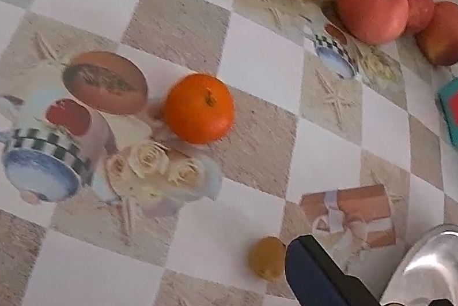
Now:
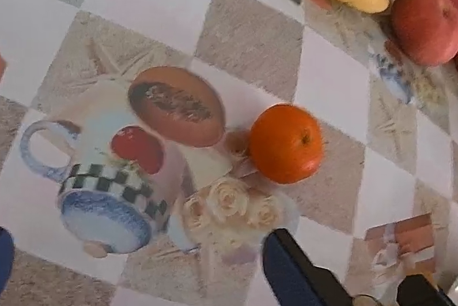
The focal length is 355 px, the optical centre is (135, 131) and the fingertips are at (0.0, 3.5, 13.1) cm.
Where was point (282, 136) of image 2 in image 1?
[188, 99]
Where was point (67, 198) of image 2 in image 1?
[9, 155]
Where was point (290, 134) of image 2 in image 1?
[194, 97]
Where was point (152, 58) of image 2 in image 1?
[85, 45]
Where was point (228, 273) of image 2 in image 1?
[149, 225]
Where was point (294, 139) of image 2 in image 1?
[197, 100]
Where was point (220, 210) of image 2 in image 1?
[140, 167]
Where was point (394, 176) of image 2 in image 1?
[333, 145]
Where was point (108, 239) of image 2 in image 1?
[40, 188]
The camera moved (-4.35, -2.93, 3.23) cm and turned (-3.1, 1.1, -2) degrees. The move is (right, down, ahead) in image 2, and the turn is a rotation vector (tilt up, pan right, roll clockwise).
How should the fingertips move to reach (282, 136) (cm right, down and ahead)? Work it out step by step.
Same point in image 1: (188, 99)
Lens distortion: too large to triangulate
Depth ≈ 15.6 cm
Right of the camera ≈ 6.9 cm
Down from the camera ≈ 0.2 cm
Offset = (right, down, depth) − fingertips = (6.9, 0.2, 15.6) − (0.0, 3.5, 13.1) = (6.9, -3.3, 2.5) cm
Would the fingertips close on that exact spot? no
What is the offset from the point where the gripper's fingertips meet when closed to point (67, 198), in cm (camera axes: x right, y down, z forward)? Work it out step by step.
Same point in image 1: (9, 155)
Lens distortion: small
Without the rotation = (9, 155) rotated by (3.1, -1.1, 2) degrees = (1, 131)
Parallax in y = 131 − 198 = -67 px
Pixels from centre = 131 − 131 = 0 px
Depth = (focal length × move down − pixels from centre × move ahead) / parallax = (355 × (-2.93) − 0 × 3.23) / (-67) = (-1040.15 − 0) / (-67) = -1040.15 / (-67) = 15.5 cm
Right of the camera ≈ -3.1 cm
Down from the camera ≈ 3.0 cm
Offset = (right, down, depth) − fingertips = (-3.1, 3.0, 15.5) − (0.0, 3.5, 13.1) = (-3.1, -0.5, 2.4) cm
Would the fingertips close on that exact spot? no
